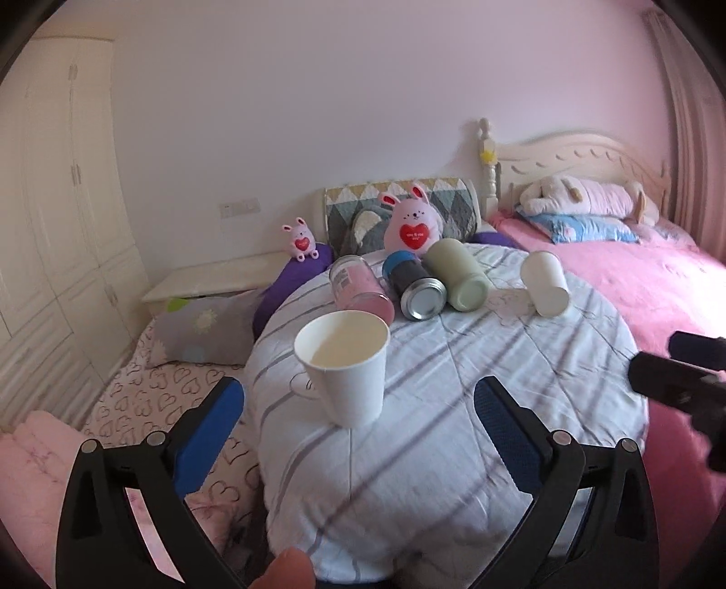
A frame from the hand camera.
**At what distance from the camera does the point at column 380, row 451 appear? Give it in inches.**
Approx. 8 inches

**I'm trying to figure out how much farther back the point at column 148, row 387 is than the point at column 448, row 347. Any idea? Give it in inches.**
Approx. 22 inches

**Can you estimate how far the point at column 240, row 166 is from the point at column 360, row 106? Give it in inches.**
Approx. 27 inches

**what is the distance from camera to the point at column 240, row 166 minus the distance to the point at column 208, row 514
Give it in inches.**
Approx. 36 inches

